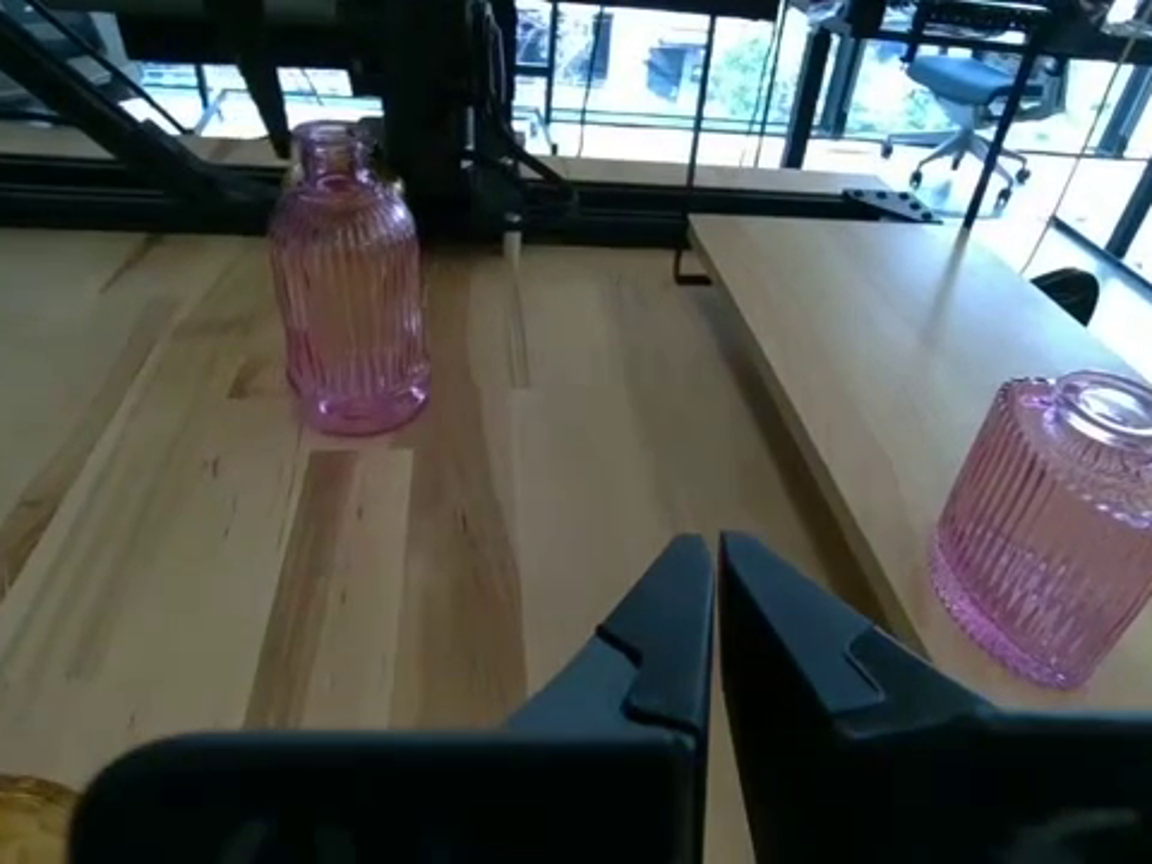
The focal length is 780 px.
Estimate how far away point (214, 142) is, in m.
0.62
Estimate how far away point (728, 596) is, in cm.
8.6
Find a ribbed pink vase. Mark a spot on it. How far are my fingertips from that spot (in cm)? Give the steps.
Where the fingertips would meet: pixel (714, 565), depth ~ 10.9 cm
Ribbed pink vase: pixel (344, 229), depth ~ 30.9 cm
Ahead = object depth - fingertip depth = 30.9 - 10.9 = 20.0 cm
Right of the fingertips ~ -12.8 cm
Down from the fingertips ~ -9.9 cm
Straight-line distance = sqrt(ahead**2 + right**2 + down**2) = sqrt(20.0**2 + (-12.8)**2 + (-9.9)**2) = 25.7 cm
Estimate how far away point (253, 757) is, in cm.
3.5
